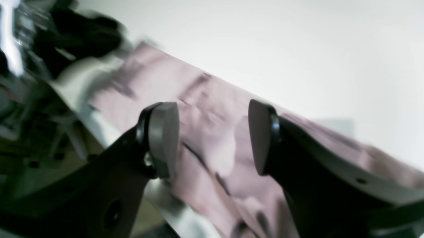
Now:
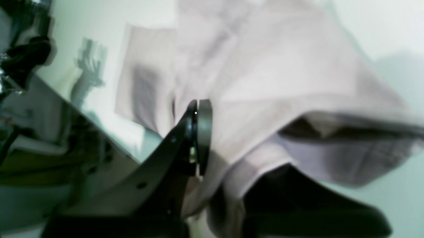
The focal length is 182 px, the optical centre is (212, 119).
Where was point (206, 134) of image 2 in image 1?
moved
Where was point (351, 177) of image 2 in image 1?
out of view
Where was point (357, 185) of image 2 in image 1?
out of view
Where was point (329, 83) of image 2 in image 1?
out of view
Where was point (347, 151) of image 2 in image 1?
out of view
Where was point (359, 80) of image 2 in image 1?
out of view
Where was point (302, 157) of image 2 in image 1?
out of view
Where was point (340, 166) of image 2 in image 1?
out of view
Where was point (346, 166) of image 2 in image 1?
out of view
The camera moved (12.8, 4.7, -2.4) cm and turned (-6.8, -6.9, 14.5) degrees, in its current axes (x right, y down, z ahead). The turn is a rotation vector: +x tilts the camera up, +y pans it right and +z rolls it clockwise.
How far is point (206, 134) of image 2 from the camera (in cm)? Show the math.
Same point in image 1: it moved, so can't triangulate
Estimated depth ≈ 9.3 cm
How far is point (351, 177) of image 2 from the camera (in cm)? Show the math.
Same point in image 1: out of view, so can't triangulate
Estimated depth ≈ 15.5 cm
